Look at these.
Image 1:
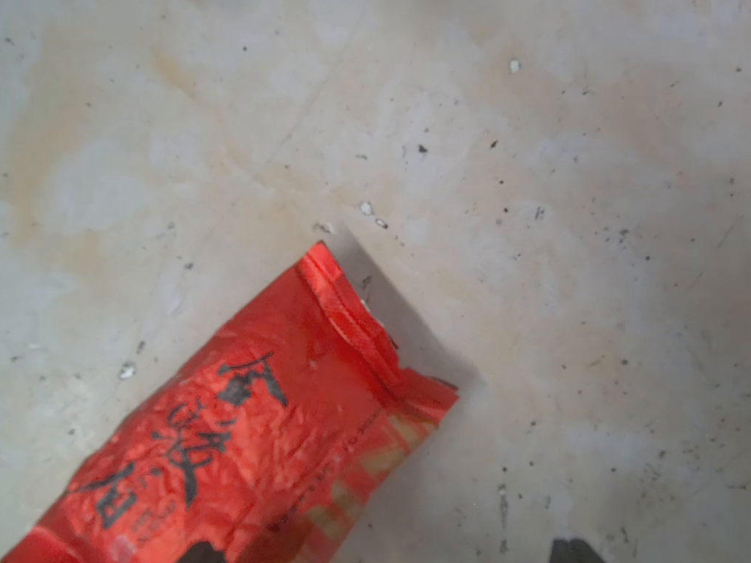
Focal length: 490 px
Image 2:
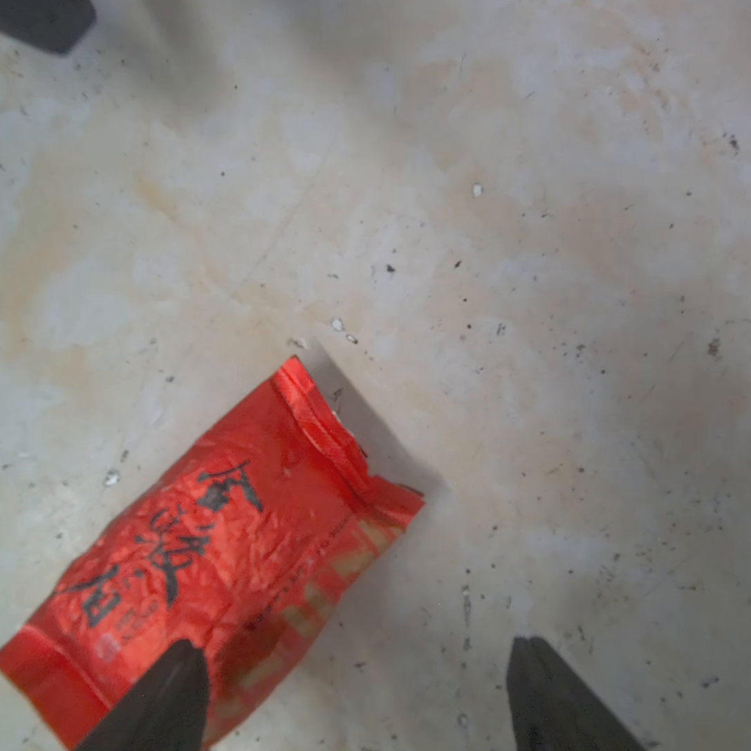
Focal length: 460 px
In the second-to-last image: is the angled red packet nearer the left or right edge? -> left
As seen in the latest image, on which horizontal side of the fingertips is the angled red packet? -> left
